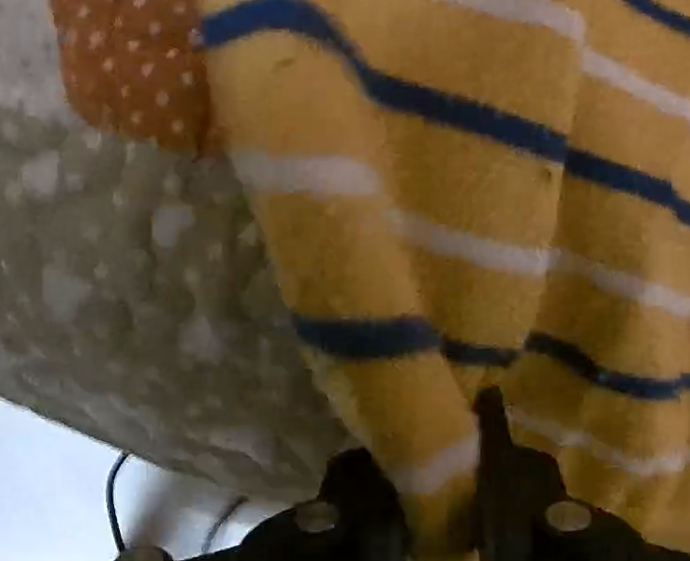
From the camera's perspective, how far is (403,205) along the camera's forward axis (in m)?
0.09

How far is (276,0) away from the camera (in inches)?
3.01

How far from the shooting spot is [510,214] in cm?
9.4

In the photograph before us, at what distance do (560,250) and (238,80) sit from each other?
0.228 feet

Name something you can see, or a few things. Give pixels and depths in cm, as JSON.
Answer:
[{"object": "yellow sweater", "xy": [588, 93], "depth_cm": 10.0}]

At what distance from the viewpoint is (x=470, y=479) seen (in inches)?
3.42

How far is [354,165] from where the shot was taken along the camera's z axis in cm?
8.1

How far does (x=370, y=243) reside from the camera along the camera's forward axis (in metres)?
0.08

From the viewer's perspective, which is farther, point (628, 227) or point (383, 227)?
point (628, 227)

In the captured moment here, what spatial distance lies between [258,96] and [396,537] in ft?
0.21

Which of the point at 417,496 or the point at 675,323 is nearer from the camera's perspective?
the point at 417,496

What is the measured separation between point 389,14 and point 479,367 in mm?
63

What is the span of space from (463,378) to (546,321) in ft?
0.09

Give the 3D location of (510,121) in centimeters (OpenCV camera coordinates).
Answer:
(2.7, -2.7, 9.1)

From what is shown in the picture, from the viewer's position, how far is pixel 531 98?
3.56 inches

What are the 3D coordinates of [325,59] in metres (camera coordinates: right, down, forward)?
(-0.004, -0.032, 0.079)

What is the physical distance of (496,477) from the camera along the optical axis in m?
0.08
